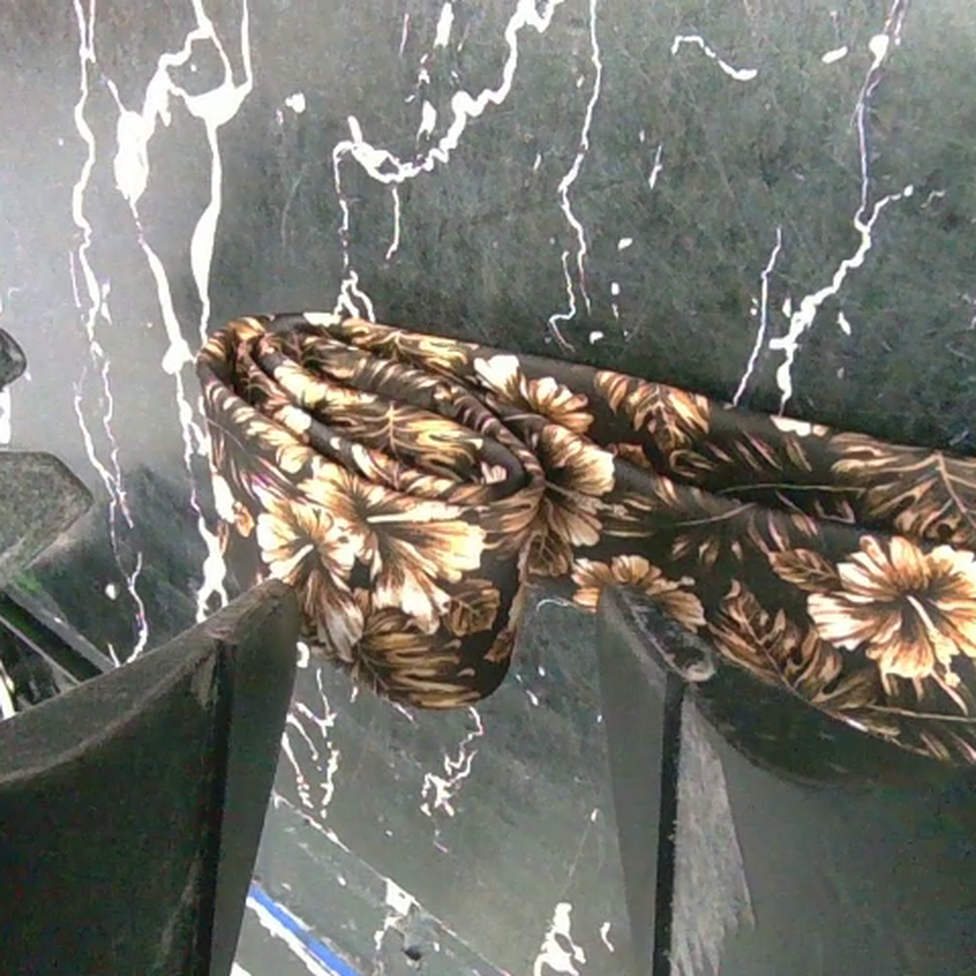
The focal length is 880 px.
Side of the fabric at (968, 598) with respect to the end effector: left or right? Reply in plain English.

Right!

